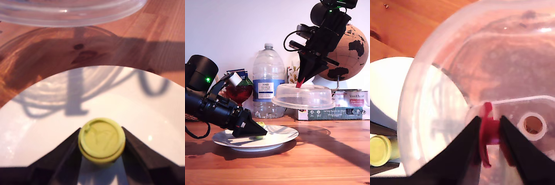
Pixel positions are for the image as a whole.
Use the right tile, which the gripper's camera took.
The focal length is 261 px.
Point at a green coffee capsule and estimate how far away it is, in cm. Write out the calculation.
Pixel: (378, 150)
Opposite edges: (378, 135), (383, 164)
Apparent size = sqrt((383 - 378)^2 + (164 - 135)^2) = 29 px
Real size ≈ 2.9 cm
Depth = focal length * real size / apparent size = 261 * 2.9 / 29 = 26.1 cm
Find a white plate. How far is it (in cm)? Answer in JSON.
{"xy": [378, 88], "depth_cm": 31.8}
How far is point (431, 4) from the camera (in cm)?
33.7
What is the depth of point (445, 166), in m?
0.084
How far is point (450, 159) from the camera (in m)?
0.088
